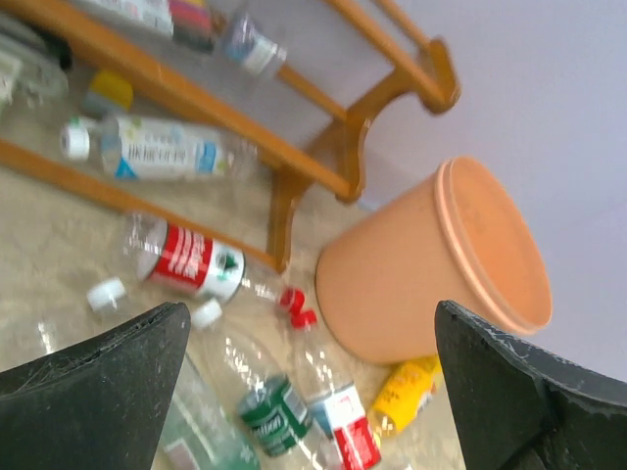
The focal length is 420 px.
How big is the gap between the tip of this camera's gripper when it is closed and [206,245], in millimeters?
307

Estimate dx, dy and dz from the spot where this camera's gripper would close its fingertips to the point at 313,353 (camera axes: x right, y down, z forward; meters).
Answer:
(0.001, 0.122, 0.374)

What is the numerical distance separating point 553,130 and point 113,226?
0.642 meters

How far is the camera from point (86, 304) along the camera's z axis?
15.53 inches

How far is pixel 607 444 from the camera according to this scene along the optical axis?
0.182ft

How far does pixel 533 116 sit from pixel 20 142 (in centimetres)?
65.3

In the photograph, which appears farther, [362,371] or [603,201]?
[603,201]

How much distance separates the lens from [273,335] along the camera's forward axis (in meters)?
0.526

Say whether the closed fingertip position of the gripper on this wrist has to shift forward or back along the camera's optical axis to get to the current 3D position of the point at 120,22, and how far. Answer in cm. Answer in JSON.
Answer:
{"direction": "forward", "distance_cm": 20.1}

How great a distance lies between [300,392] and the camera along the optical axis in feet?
1.674

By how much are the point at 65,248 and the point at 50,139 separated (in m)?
0.110

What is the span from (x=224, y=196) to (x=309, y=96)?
6.69 inches

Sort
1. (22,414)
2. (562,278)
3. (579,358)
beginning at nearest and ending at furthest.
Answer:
(22,414) → (579,358) → (562,278)

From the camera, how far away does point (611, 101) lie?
0.601 metres

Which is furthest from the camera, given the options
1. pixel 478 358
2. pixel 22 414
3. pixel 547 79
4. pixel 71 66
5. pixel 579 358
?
pixel 579 358

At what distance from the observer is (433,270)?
1.505 feet

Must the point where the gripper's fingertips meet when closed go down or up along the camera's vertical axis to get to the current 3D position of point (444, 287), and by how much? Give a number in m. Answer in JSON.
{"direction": "down", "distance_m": 0.033}

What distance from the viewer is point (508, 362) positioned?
3.41 inches

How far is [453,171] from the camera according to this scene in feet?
1.796

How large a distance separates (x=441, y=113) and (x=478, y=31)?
0.162 metres

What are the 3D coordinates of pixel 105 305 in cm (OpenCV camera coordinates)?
(-17.8, 6.0, 36.6)

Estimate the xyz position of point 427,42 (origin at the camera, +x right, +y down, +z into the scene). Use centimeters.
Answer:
(12.7, -21.4, 46.4)

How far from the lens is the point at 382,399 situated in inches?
22.12

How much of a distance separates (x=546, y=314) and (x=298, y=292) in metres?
0.310

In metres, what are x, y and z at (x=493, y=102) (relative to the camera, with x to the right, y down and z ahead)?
(0.261, -0.193, 0.601)

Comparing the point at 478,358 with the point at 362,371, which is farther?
the point at 362,371
